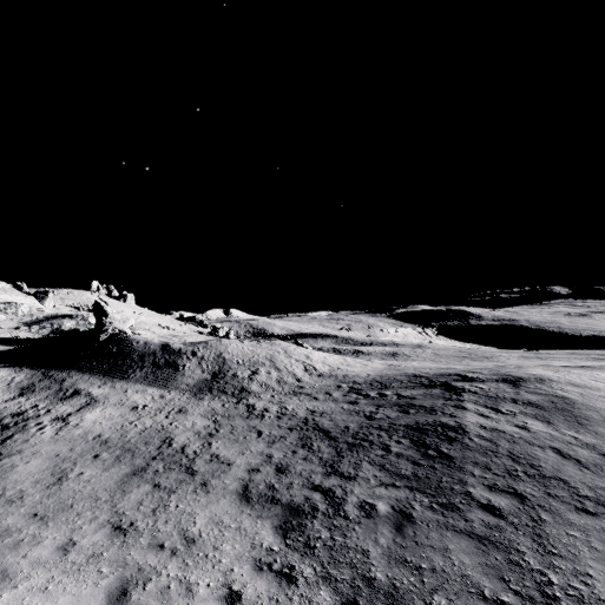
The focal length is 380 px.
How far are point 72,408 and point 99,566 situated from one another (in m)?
15.5

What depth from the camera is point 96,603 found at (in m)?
5.98

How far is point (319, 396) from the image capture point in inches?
822

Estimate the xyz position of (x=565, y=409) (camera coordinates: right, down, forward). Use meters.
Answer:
(10.05, 4.19, 14.66)

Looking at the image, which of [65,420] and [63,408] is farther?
[63,408]

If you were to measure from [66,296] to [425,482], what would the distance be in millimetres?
68064

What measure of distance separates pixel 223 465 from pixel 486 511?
298 inches

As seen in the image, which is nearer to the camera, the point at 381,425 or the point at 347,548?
the point at 347,548

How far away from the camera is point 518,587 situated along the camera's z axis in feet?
20.3

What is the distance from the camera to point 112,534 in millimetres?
8077

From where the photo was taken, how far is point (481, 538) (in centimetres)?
745

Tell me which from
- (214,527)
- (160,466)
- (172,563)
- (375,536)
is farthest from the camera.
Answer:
(160,466)

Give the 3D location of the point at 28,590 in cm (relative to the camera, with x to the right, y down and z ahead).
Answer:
(-479, 506, 627)

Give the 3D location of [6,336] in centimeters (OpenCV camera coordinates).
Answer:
(-2918, 353, 3611)

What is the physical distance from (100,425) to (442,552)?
1556 cm

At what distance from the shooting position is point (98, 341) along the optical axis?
31632mm

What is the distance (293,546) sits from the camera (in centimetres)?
760

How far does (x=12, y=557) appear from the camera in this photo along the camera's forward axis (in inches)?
288

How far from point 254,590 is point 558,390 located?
1634 centimetres

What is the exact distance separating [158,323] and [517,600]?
6511 centimetres

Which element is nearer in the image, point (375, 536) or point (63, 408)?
point (375, 536)

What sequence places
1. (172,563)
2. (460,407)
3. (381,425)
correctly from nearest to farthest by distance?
(172,563), (381,425), (460,407)

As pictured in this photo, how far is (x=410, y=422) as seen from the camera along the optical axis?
14301 millimetres
